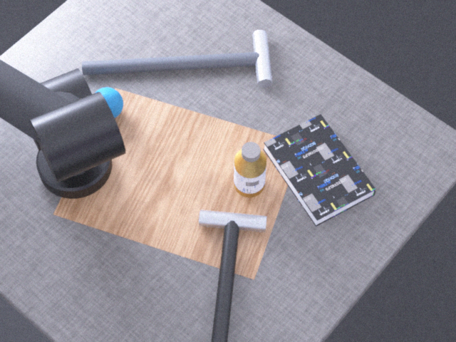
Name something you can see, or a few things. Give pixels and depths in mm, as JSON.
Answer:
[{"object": "bottle", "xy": [249, 170], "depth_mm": 1441}]

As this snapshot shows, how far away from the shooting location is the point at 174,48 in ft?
5.462

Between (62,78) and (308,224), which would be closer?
(62,78)

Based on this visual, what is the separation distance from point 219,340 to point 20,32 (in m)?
1.649

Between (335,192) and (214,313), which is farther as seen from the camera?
(335,192)

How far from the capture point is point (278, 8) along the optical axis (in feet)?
9.121

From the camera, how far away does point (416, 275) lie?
2354mm

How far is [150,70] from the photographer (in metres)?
1.625

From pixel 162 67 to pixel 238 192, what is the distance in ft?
0.925

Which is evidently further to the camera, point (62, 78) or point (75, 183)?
point (75, 183)

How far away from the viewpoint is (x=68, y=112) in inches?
48.13

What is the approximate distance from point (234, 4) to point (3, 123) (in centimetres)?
49.0

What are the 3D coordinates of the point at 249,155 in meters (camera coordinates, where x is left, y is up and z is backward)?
(-0.034, 0.024, -1.422)

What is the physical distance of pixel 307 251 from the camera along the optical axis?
1468 millimetres

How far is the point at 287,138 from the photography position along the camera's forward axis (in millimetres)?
1544

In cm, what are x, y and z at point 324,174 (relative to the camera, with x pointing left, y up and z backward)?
(-16.3, -0.5, -151.1)

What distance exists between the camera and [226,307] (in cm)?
139.5

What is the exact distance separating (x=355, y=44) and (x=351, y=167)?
126.8 centimetres
